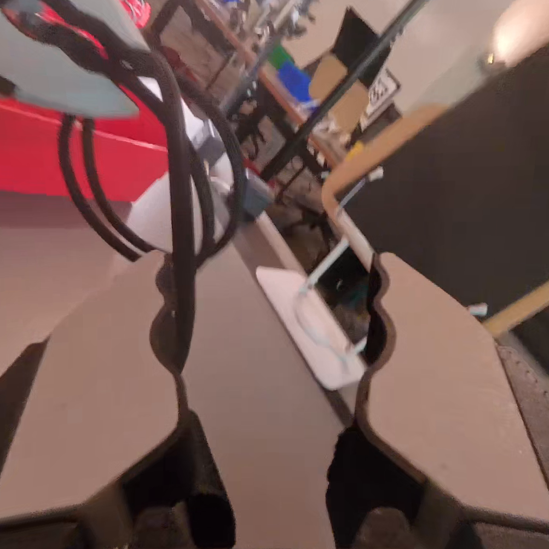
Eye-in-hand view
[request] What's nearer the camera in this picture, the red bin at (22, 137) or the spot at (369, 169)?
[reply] the red bin at (22, 137)
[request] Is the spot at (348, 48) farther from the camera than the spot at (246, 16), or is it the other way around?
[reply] the spot at (246, 16)
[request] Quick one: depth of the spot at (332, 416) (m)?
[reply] approx. 0.601 metres
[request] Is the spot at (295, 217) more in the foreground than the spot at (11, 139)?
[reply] no
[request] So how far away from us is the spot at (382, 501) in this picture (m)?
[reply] approx. 0.075 metres
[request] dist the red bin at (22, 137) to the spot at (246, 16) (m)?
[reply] approx. 3.132 metres
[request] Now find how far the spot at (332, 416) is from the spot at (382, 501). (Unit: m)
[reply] approx. 0.552 metres
